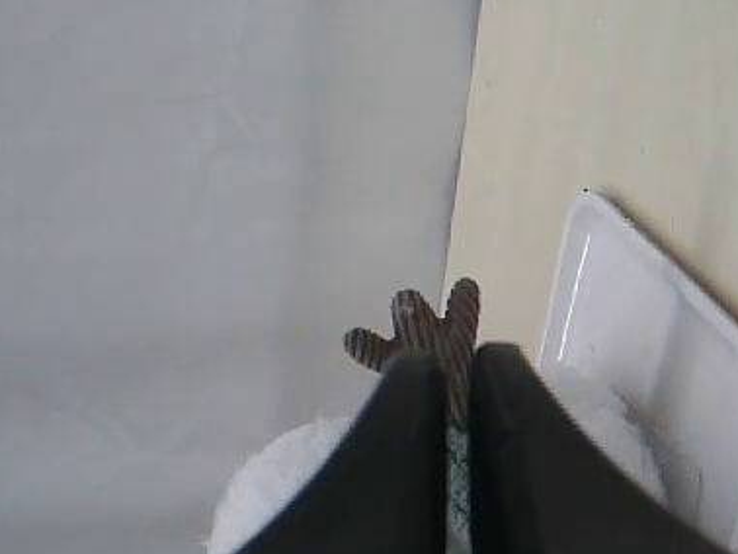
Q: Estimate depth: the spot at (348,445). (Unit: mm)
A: around 93 millimetres
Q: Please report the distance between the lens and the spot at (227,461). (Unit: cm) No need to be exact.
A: around 79 centimetres
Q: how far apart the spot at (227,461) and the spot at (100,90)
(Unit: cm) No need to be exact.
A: around 31 centimetres
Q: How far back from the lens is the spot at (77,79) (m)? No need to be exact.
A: around 0.65 metres
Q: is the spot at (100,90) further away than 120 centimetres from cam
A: no
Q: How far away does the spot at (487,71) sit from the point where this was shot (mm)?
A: around 663 millimetres
